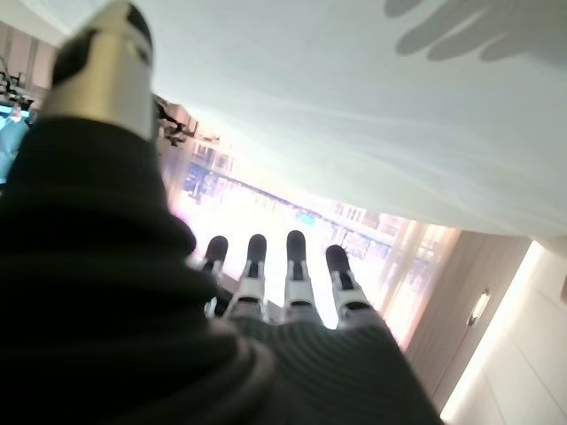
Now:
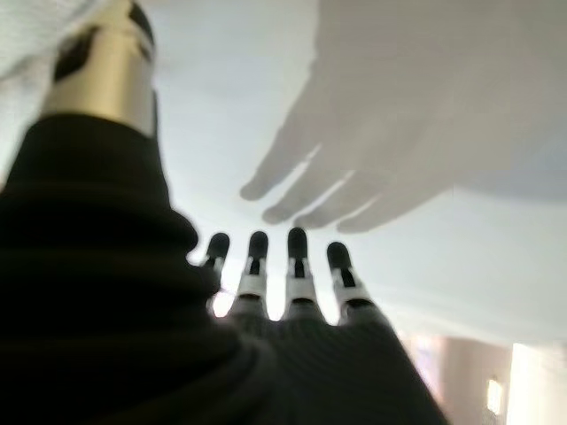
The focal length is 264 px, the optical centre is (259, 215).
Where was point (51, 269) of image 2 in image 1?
on the gripper
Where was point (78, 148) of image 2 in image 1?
on the gripper
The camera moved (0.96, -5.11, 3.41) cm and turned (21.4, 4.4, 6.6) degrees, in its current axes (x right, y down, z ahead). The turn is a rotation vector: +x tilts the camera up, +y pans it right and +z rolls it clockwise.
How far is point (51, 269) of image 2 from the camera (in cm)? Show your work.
Match in image 1: it moves with the camera, so can't triangulate
Depth: about 4.3 cm
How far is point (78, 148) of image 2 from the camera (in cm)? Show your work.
Match in image 1: it moves with the camera, so can't triangulate
Depth: about 5.5 cm
